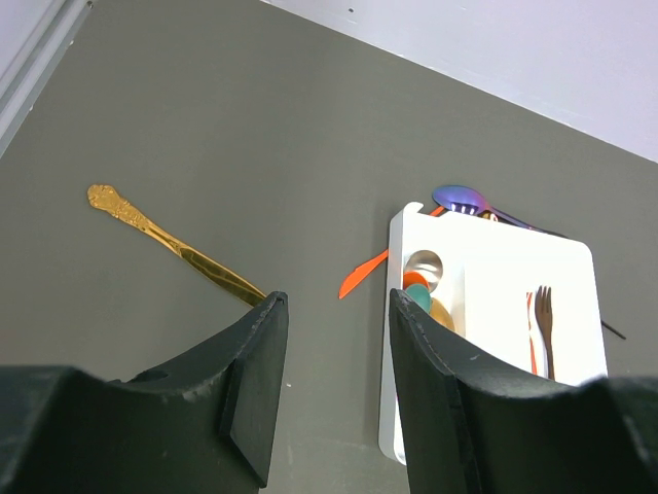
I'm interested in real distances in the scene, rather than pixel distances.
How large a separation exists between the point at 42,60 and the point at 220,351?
0.519m

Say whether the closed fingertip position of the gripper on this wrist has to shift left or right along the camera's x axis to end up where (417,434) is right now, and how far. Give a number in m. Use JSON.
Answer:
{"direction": "right", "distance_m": 0.019}

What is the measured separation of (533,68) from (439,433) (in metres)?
0.635

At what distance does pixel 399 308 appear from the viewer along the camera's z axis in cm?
12.4

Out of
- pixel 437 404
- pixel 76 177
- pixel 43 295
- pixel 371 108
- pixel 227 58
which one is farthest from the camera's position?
pixel 371 108

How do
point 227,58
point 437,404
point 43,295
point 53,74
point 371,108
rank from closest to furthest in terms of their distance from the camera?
point 437,404 < point 43,295 < point 53,74 < point 227,58 < point 371,108

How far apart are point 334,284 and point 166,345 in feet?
0.576

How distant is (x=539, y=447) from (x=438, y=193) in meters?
0.494

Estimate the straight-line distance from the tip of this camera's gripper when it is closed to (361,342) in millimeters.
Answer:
284

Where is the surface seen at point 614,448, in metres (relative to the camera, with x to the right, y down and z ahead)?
(0.023, 0.016, 0.032)

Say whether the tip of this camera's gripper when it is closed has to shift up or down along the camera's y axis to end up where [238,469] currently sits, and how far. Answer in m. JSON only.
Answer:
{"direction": "down", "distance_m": 0.026}

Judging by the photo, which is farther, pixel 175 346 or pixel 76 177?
pixel 76 177

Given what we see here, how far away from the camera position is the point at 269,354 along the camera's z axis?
0.366 feet

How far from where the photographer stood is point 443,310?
17.65 inches

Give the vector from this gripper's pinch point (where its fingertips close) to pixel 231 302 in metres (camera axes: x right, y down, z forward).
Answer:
(-0.102, 0.034, 0.245)

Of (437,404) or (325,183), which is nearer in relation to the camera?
(437,404)

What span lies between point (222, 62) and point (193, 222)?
217 millimetres

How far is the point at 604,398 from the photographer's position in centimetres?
3.3

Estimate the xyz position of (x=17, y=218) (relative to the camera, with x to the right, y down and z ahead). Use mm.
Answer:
(-290, -26, 363)

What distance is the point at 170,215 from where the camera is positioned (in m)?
0.406

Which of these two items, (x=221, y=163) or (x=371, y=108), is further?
(x=371, y=108)

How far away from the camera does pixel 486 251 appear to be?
1.640 feet

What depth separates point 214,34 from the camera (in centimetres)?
50.1

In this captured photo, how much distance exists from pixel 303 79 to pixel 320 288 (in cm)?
27.7

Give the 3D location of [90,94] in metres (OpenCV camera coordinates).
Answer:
(-0.261, -0.164, 0.425)

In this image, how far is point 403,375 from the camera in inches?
4.49

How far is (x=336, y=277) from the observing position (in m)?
0.437
